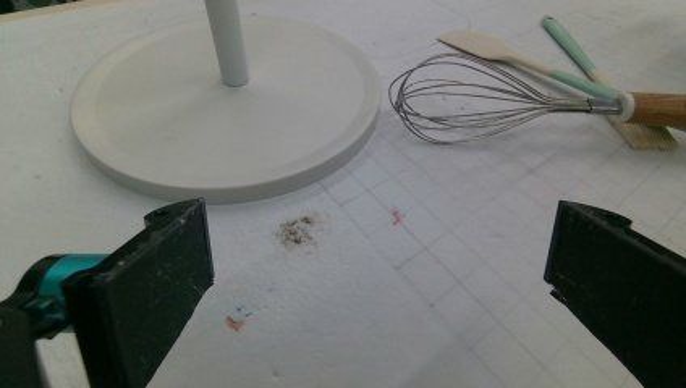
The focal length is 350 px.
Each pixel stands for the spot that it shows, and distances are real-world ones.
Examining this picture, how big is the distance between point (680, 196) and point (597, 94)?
0.09 m

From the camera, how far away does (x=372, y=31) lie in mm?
336

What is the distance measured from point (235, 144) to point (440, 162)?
0.420 feet

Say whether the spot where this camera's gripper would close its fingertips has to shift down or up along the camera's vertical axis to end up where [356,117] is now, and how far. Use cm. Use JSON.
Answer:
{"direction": "up", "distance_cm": 5.8}

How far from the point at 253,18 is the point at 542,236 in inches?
11.32

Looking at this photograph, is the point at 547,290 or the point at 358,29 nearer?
the point at 547,290

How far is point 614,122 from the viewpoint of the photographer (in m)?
0.26

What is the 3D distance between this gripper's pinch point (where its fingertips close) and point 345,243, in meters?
0.07

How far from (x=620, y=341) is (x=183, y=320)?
0.09 meters

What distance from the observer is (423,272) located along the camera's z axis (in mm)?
174

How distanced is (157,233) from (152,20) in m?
0.34

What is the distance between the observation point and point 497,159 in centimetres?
23.0

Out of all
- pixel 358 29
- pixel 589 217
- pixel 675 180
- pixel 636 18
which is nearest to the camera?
pixel 589 217

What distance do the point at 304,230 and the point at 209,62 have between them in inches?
6.39

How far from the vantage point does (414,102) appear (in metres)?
0.27

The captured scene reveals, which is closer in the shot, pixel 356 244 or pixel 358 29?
pixel 356 244

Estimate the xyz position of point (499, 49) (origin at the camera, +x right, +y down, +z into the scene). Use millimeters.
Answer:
(143, -132, 320)

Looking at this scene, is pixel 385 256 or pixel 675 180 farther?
pixel 675 180

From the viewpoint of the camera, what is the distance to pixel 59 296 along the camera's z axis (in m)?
0.06

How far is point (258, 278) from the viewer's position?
0.548 ft

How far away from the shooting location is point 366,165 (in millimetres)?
219

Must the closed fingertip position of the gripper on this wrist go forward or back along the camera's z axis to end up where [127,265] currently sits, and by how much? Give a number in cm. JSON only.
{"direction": "back", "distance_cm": 5.4}

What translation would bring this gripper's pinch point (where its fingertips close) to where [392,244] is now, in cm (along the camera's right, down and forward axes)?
(1.6, 1.9, 7.0)

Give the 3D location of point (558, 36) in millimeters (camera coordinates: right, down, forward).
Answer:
(211, -154, 341)

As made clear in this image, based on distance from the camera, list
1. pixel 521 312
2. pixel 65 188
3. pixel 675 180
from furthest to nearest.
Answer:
pixel 675 180 → pixel 65 188 → pixel 521 312

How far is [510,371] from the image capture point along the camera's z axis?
147 mm

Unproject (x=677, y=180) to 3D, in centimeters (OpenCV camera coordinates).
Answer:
(21.8, -0.9, 22.8)
